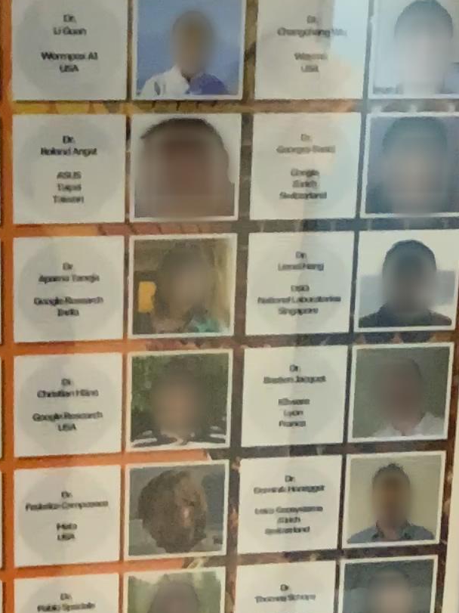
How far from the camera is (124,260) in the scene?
2.55 ft

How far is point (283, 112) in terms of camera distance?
2.51ft

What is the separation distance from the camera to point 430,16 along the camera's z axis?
2.50 feet

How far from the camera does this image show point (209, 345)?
810 millimetres

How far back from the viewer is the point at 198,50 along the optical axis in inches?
29.1

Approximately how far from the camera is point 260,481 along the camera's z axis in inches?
33.6

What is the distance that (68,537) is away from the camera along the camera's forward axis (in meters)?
0.84

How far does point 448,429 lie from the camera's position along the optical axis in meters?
0.86

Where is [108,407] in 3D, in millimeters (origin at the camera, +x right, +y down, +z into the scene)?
(-80, 66, 813)

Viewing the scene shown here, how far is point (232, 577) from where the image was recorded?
88cm
